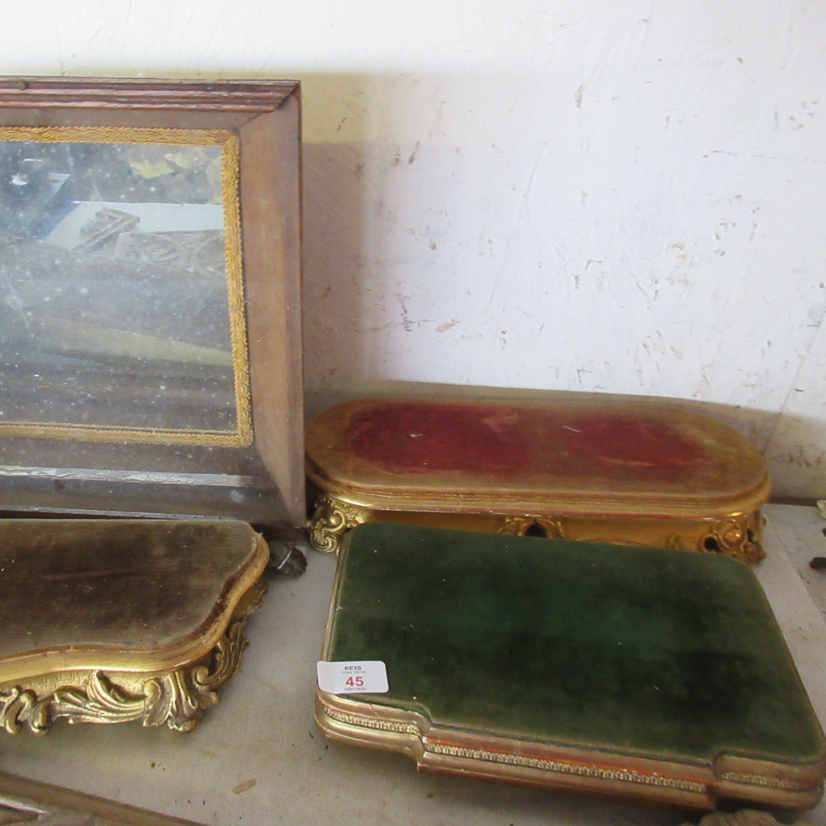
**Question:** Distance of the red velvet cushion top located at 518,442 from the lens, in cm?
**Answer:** roughly 85.3 centimetres

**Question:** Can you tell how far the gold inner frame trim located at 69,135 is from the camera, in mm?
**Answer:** roughly 715 millimetres

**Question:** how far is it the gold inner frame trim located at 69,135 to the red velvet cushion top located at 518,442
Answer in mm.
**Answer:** roughly 456 millimetres

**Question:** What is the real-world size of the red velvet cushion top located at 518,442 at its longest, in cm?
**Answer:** roughly 31.7 centimetres

